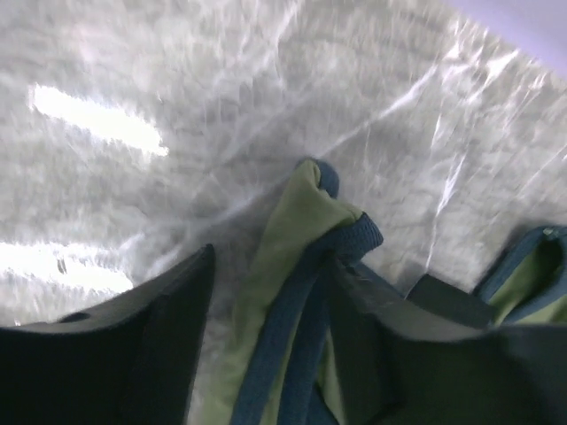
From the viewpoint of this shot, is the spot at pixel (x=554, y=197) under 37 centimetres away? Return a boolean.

true

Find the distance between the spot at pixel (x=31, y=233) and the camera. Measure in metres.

0.136 metres

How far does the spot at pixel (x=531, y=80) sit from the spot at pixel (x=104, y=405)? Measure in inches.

8.7 inches

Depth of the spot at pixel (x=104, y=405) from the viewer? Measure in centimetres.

6.7 centimetres

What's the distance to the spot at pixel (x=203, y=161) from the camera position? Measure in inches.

5.7 inches

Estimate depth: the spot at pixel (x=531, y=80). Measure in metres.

0.175 metres

